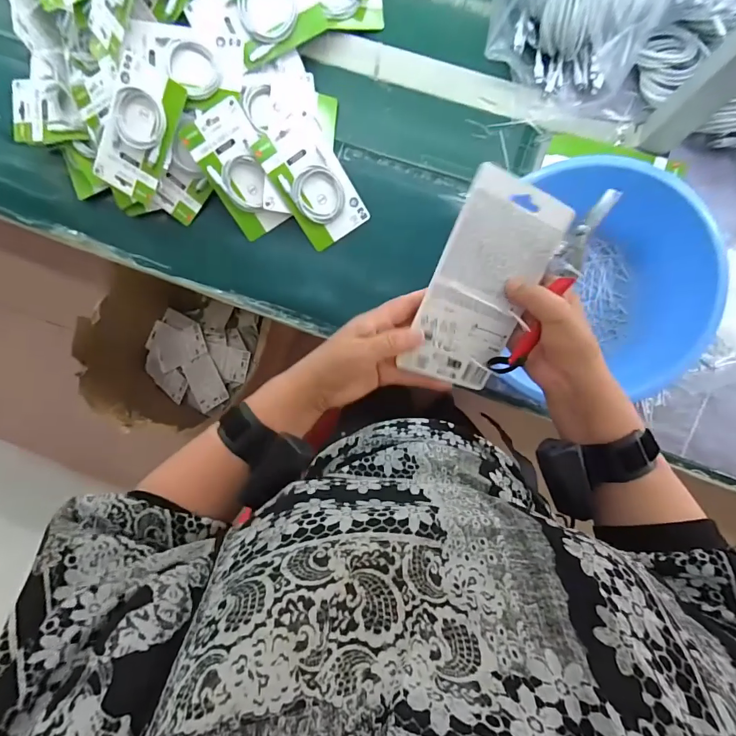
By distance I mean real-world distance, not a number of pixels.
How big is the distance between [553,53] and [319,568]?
2.485ft

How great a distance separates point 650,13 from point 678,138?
16.8cm

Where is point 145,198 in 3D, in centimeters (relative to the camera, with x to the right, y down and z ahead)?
(-36.4, -27.6, 69.4)

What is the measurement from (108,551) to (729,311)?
2.686 ft

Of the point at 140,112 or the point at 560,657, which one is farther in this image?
the point at 140,112

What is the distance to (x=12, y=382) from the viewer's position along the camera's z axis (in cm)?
209.0

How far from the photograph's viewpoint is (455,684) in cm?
18.1

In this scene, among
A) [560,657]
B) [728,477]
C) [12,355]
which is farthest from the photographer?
[12,355]

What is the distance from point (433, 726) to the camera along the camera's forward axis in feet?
0.533

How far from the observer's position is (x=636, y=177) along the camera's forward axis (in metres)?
0.537

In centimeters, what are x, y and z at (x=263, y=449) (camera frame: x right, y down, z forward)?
(-9.0, 7.1, 35.8)

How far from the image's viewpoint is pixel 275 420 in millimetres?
374

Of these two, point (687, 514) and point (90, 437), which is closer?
point (687, 514)

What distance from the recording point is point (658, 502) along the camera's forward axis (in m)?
0.369

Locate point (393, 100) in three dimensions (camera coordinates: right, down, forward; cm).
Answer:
(3.9, -41.9, 67.1)

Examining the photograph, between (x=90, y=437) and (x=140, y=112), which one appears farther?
(x=90, y=437)

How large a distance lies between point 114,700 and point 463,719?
14.4 centimetres

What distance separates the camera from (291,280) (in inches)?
28.12

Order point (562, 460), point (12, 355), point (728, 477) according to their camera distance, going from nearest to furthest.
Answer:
point (562, 460) < point (728, 477) < point (12, 355)

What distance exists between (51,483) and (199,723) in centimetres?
226.8

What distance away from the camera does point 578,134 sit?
2.131ft

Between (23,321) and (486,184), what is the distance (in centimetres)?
242.8

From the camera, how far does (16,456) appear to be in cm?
180.6
